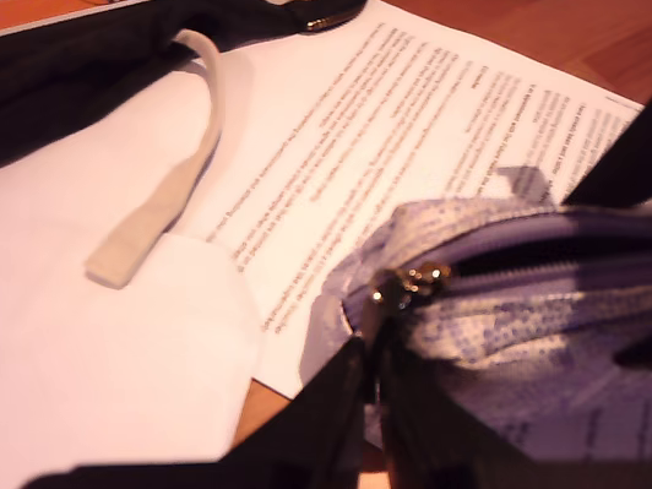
Which lies at the greater depth: the point at <273, 396> or the point at <433, 131>? Use a full sentence.
Answer: Of the point at <273, 396> and the point at <433, 131>, the one farther from the camera is the point at <433, 131>.
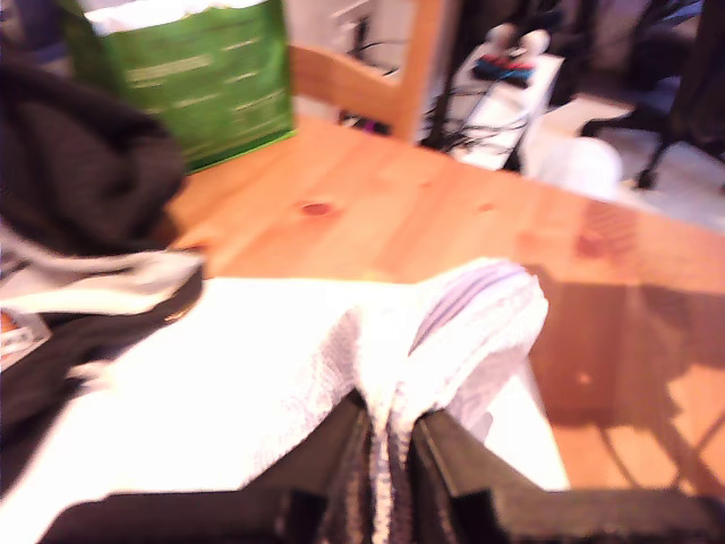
Which lies at the greater depth: the point at <406, 146> or the point at <182, 45>? Use a full sentence.
Answer: Of the point at <406, 146> and the point at <182, 45>, the one farther from the camera is the point at <406, 146>.
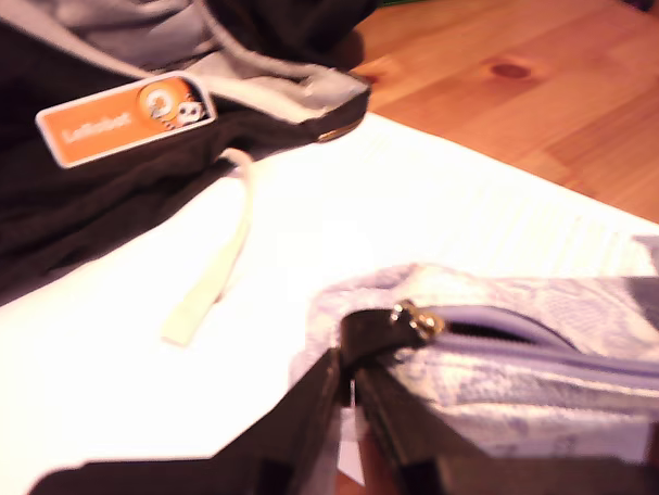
Which lies at the greater depth: the point at <246, 438> or the point at <8, 394>? Use a full sentence.
Answer: Of the point at <246, 438> and the point at <8, 394>, the one farther from the camera is the point at <8, 394>.
